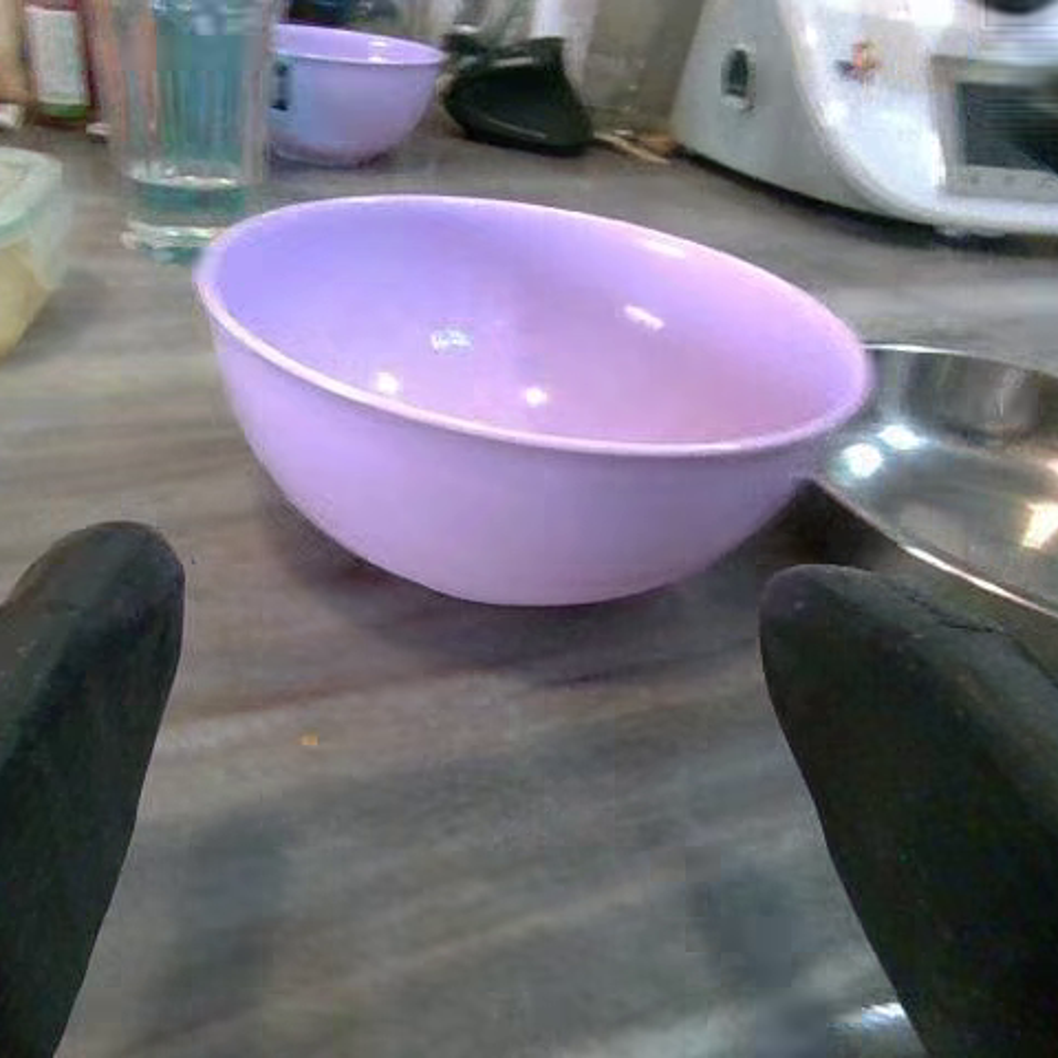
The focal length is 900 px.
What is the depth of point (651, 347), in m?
0.245
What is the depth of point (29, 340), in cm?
29.3
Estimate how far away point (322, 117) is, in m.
0.501
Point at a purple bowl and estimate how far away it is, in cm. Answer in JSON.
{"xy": [532, 406], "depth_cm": 25.2}
